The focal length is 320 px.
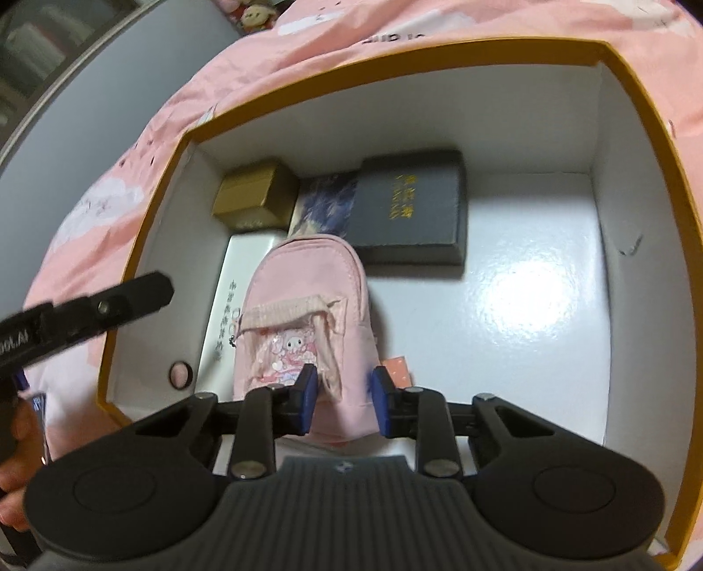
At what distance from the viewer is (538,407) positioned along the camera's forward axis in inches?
6.15

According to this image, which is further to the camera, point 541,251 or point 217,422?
point 541,251

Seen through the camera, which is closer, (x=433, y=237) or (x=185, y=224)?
(x=433, y=237)

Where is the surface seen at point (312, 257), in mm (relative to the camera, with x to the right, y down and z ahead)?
(-18, -21, 176)

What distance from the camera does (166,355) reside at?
21.6 centimetres

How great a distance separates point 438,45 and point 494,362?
17.9 cm

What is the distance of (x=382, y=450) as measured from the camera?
0.167 m

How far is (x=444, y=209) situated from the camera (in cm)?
18.8

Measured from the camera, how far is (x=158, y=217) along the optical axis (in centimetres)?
20.7

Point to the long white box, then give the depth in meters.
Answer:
(228, 308), 0.245 meters

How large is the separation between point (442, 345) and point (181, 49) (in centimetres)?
181.9

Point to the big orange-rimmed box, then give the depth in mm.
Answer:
[395, 57], 141 mm

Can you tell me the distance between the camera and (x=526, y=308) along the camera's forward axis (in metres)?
0.178

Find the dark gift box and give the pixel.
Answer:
(408, 211)

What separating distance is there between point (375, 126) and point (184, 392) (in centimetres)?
23.8

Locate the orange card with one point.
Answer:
(395, 367)

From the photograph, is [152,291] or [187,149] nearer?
[152,291]

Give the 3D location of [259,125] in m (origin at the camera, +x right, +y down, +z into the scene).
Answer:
(-0.061, -0.122, 0.206)

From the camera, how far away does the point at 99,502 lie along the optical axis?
36 millimetres

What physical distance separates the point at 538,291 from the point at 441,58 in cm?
14.6

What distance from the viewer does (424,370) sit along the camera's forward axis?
19.2cm
